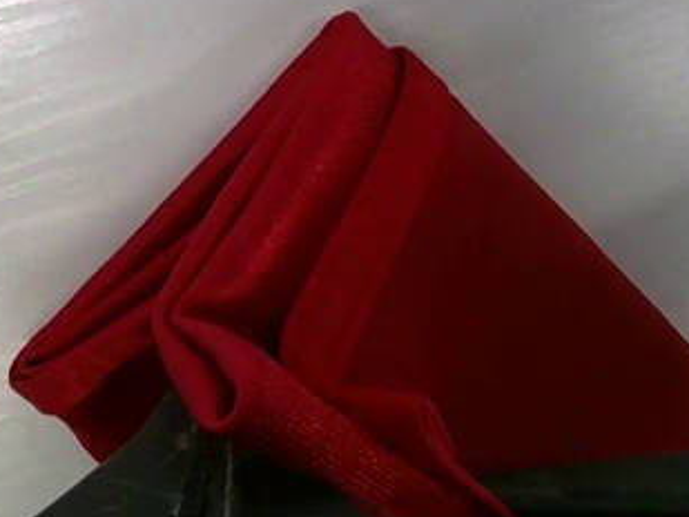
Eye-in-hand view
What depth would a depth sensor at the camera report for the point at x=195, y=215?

The camera's distance to the point at x=195, y=215 comes out to 0.140 meters.

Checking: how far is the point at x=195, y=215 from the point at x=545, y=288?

The segment joining the point at x=195, y=215 and the point at x=545, y=288 has a length of 0.060 meters.

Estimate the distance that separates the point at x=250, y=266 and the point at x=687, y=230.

The distance separating the point at x=250, y=266 and the point at x=687, y=230 is roughly 0.085 meters.

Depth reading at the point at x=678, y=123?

The depth of the point at x=678, y=123 is 0.158 meters.

